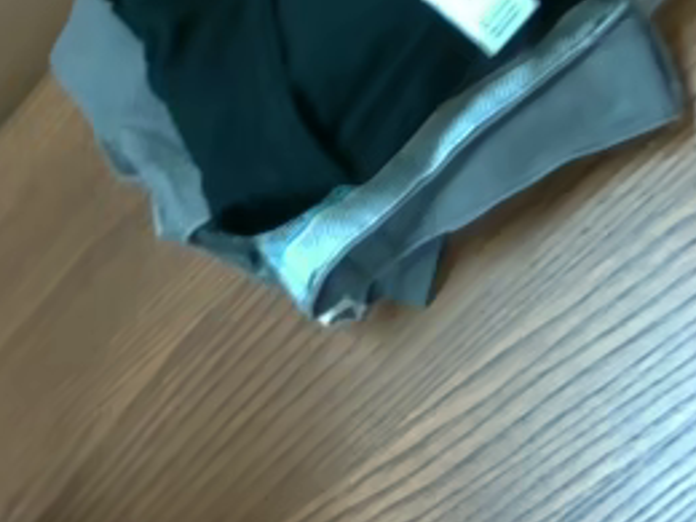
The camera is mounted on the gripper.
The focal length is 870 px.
### Pick the nearer of the point at (x=119, y=453) and the point at (x=38, y=255).
The closer one is the point at (x=119, y=453).

### Checking: how far is the point at (x=475, y=60) from my camera right now in m?
Estimated at 0.329 meters.

### Could you estimate how far the point at (x=378, y=271) is from the camera in m?
Close to 0.384 meters.

### How far from the camera would you say the point at (x=242, y=175) is in m?
0.332 meters, roughly.

